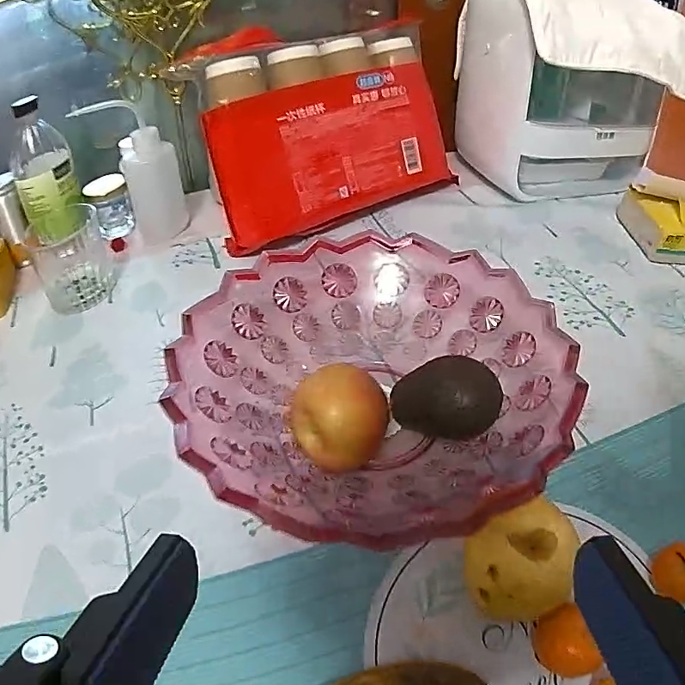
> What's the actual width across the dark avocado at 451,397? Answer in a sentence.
I'd say 7.4 centimeters.
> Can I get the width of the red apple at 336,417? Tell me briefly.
6.5 centimeters
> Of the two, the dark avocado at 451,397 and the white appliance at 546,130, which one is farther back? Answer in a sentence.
The white appliance is the farther one.
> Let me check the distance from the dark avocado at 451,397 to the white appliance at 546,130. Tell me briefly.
38.4 centimeters
